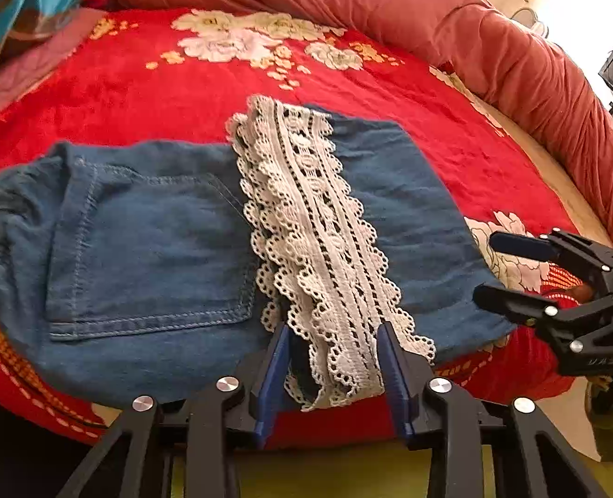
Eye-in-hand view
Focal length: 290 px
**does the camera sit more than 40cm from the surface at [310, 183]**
no

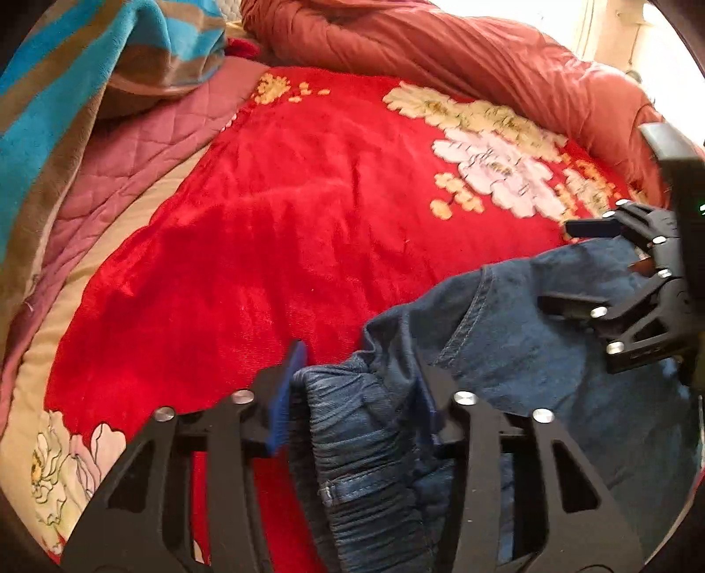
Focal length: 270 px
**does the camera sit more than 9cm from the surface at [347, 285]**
yes

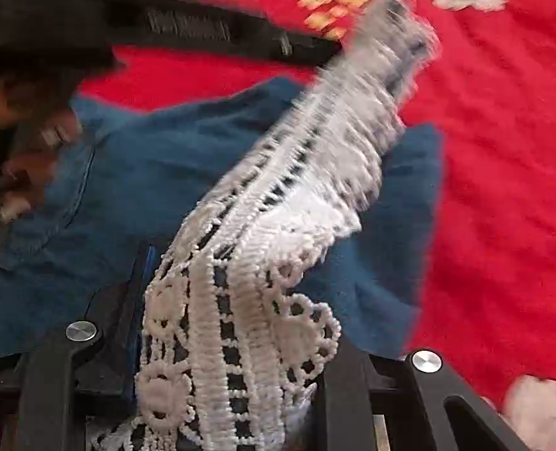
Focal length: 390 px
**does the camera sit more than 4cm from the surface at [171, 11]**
yes

